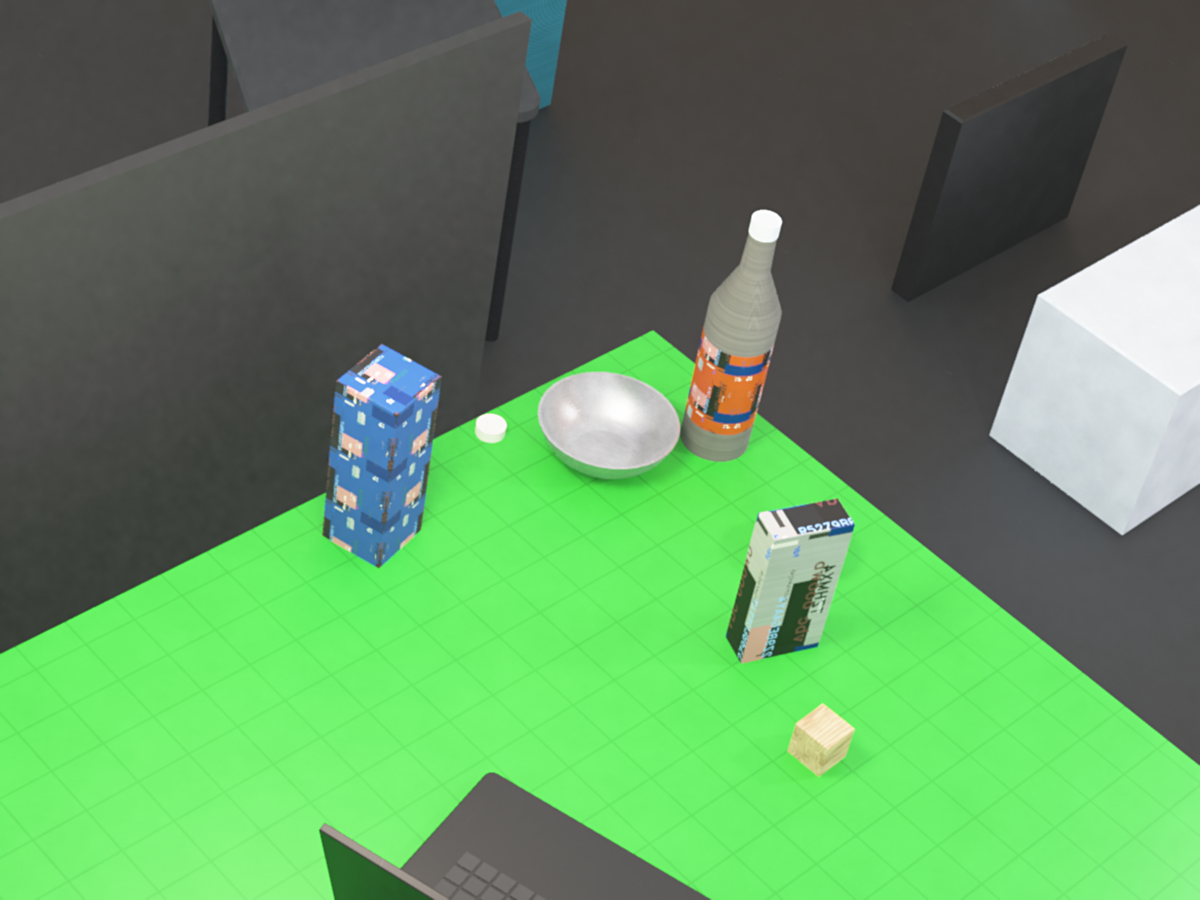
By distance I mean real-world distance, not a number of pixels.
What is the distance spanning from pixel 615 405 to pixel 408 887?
2.771ft

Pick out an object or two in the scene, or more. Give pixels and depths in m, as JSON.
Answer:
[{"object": "bowl", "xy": [608, 424], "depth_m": 2.559}, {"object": "box", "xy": [380, 455], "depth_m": 2.262}]

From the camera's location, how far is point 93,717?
2.168 meters

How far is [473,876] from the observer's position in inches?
82.03

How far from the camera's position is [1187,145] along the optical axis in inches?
178.38

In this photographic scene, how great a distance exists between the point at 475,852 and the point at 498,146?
967mm

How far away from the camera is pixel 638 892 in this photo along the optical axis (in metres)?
2.097

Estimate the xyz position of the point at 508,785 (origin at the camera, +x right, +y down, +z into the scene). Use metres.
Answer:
(-0.084, 0.308, 2.164)

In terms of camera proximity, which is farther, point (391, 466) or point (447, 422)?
point (447, 422)

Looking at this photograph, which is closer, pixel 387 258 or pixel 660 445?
pixel 660 445

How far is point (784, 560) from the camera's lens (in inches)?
88.37

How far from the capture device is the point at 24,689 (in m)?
2.180

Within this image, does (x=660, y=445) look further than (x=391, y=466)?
Yes

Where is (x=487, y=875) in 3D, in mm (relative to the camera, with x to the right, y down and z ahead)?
(-100, 377, 2085)

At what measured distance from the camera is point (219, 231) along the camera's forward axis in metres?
2.499

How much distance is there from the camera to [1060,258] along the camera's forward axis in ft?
13.777

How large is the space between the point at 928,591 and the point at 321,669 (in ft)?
2.106

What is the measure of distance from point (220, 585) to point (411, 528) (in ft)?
0.663
